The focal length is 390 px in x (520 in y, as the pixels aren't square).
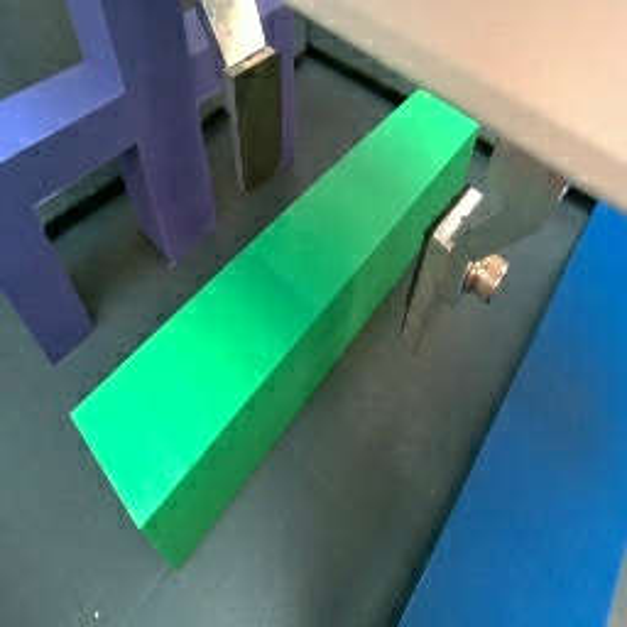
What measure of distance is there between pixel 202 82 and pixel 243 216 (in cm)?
5.8

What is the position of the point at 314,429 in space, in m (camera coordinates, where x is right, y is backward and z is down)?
(0.003, -0.150, 0.033)

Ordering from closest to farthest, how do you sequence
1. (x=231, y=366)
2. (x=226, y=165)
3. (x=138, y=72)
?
1. (x=231, y=366)
2. (x=138, y=72)
3. (x=226, y=165)

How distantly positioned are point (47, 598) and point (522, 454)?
0.150 meters

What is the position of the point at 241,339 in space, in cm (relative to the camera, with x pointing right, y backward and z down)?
(-2.1, -12.6, 0.6)

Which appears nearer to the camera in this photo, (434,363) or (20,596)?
(20,596)

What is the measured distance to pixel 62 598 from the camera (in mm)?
122

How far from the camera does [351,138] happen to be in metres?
0.248

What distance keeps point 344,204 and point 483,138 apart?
5.10 inches

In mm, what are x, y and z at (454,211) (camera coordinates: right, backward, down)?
(43, -111, -23)

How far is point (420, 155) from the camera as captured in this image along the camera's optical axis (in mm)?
176

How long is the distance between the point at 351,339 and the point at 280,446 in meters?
0.048

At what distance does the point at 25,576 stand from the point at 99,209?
14.2cm

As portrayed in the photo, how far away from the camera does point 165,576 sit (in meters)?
0.125

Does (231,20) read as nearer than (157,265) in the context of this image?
Yes

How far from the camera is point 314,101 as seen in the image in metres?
0.270

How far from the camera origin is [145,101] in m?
0.149

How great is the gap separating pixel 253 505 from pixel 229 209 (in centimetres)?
12.4

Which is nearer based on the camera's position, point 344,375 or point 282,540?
point 282,540

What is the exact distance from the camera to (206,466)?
113mm

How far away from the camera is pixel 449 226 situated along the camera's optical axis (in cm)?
10.9

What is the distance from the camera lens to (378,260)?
15.4cm

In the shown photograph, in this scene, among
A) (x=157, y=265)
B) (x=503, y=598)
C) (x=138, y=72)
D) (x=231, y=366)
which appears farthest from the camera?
(x=157, y=265)
